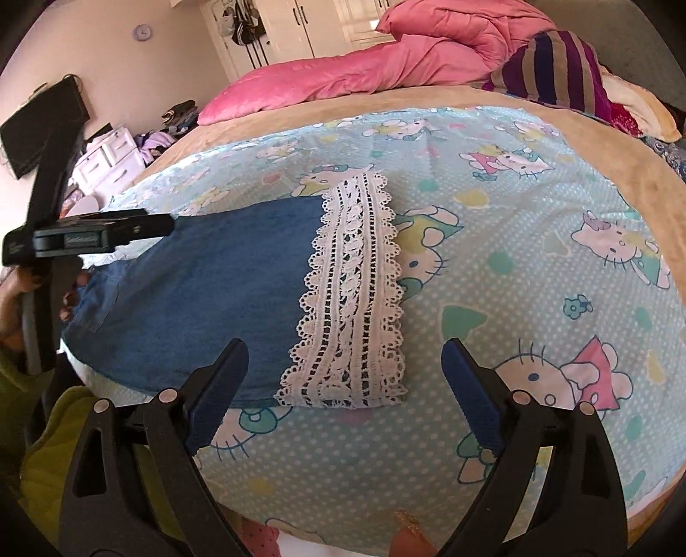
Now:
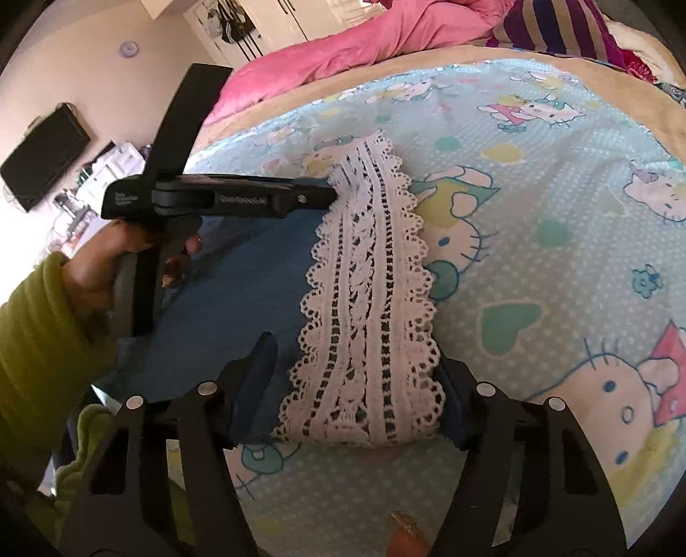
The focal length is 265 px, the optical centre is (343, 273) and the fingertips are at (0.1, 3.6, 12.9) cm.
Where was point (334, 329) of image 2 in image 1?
[326, 322]
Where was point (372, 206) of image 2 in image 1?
[362, 231]
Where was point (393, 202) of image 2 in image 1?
[379, 231]
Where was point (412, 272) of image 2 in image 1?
[388, 286]
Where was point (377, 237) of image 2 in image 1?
[364, 257]
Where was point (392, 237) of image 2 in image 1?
[376, 258]
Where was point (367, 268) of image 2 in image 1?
[355, 280]
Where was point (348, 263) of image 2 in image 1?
[339, 273]
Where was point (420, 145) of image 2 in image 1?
[405, 183]
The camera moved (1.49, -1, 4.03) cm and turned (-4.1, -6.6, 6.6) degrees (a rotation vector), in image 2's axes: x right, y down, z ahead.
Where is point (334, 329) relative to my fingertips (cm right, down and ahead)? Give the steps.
Same point in image 1: (326, 322)
Lens distortion: small
Corrected for the turn = (326, 322) rotated by (4.1, 6.6, -6.6) degrees = (361, 303)
Disparity in x = 361 - 334 = 27 px
Pixels from centre = 361 - 343 = 18 px
Depth = (focal length · move right - pixels from centre · move ahead) / disparity = (265 · 1.49 - 18 · 4.03) / 27 = (394.85 - 72.54) / 27 = 322.31 / 27 = 11.9 cm
Right of the camera = (x - centre x) · depth / focal length = (334 - 343) · 11.9 / 265 = -0.4 cm
Down from the camera = (y - centre y) · depth / focal length = (329 - 273) · 11.9 / 265 = 2.5 cm
Offset = (right, down, depth) - fingertips = (-0.4, 2.5, 11.9) - (0.1, 3.6, 12.9) = (-0.5, -1.1, -1.0) cm
If I closed now, would that point be between the fingertips? maybe
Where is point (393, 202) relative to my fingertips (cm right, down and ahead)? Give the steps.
Same point in image 1: (379, 231)
Lens distortion: too large to triangulate
Depth ≈ 15.0 cm
Right of the camera ≈ 3.0 cm
Down from the camera ≈ -4.1 cm
Offset = (right, down, depth) - fingertips = (3.0, -4.1, 15.0) - (0.1, 3.6, 12.9) = (2.9, -7.7, 2.1) cm
If I closed now, would that point be between the fingertips? no
